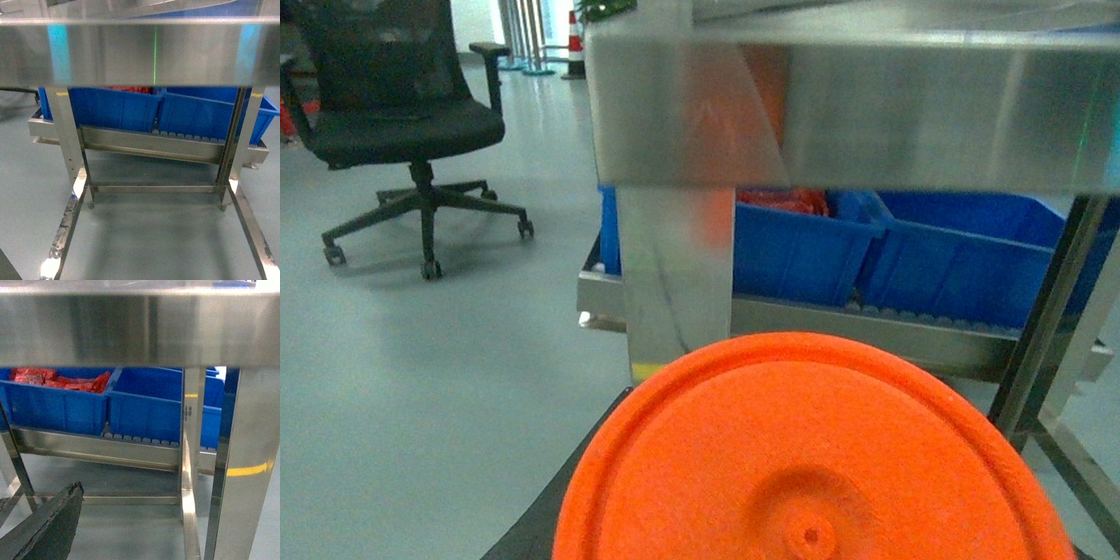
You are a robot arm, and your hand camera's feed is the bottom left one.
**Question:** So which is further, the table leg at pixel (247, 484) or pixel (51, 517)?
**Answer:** table leg at pixel (247, 484)

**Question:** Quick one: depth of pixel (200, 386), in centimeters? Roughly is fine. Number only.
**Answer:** 72

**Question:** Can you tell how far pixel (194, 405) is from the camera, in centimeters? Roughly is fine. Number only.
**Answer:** 74

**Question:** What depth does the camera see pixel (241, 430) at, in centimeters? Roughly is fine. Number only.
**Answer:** 18

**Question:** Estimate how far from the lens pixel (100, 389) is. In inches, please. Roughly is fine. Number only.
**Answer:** 42

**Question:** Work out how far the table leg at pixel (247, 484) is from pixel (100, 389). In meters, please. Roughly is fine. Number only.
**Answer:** 0.93

